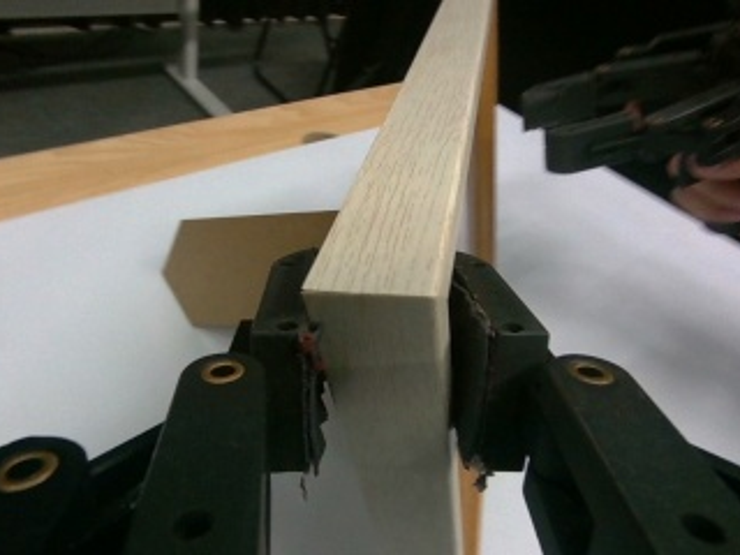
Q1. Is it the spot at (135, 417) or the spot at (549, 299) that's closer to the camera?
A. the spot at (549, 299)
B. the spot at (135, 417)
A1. B

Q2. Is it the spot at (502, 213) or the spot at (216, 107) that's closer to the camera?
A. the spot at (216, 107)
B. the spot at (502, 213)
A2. B

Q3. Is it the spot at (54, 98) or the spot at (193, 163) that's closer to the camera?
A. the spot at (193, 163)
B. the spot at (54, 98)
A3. A

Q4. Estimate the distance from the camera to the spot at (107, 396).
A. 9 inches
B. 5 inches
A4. A

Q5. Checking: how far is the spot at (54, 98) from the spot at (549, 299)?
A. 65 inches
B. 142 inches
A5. A

